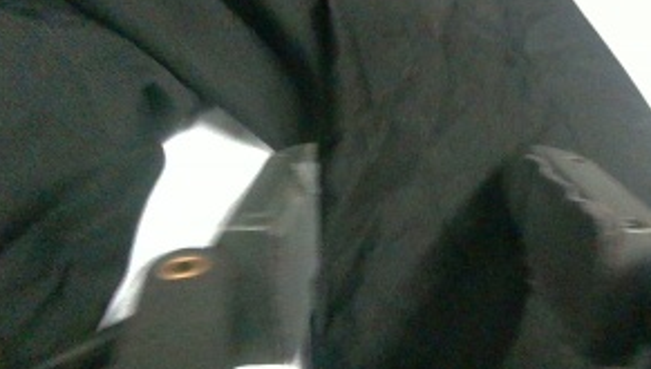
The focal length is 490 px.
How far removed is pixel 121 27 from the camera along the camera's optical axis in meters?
0.145

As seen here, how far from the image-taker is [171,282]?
0.069 meters

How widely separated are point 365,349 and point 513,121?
0.259 feet

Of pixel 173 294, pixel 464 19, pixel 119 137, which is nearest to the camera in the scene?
pixel 173 294

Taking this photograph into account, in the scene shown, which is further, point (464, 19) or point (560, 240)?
point (464, 19)

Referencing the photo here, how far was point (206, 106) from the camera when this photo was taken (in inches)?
6.13

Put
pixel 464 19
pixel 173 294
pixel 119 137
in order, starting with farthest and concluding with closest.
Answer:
pixel 464 19 > pixel 119 137 > pixel 173 294

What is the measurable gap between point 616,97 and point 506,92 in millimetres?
36

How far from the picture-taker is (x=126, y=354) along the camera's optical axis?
5.8 cm

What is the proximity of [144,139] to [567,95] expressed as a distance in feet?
0.416

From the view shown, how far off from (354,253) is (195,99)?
0.071 m

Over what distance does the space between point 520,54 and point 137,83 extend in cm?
11.9

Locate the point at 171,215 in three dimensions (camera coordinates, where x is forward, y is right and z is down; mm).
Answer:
(134, -40, 8)

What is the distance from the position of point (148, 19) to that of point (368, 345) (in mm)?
111

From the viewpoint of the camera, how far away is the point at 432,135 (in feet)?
0.458

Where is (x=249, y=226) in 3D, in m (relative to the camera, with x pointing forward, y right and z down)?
(0.077, -0.011, 0.007)

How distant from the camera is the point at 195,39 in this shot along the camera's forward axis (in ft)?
0.489

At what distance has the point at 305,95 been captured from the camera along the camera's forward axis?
152mm

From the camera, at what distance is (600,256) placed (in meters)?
0.070

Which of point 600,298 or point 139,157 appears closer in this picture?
point 600,298

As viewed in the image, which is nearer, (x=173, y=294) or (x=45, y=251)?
(x=173, y=294)

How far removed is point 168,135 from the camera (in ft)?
0.483

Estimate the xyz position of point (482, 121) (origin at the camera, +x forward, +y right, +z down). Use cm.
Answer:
(14.1, 4.7, -1.9)
